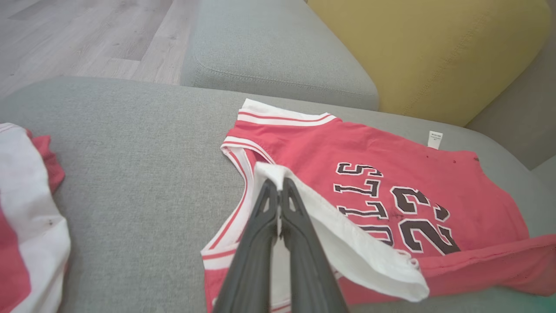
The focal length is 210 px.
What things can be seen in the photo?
Red and white clothing, a grey sofa, cushions, a wood-look floor, gripper fingers
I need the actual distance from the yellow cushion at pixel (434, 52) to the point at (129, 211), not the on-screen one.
0.726 meters
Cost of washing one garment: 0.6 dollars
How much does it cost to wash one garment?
0.6 dollars
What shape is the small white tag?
Rectangular
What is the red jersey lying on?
The grey sofa seat
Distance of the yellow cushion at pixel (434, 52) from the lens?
0.535 meters
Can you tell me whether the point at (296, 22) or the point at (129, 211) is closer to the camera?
the point at (129, 211)
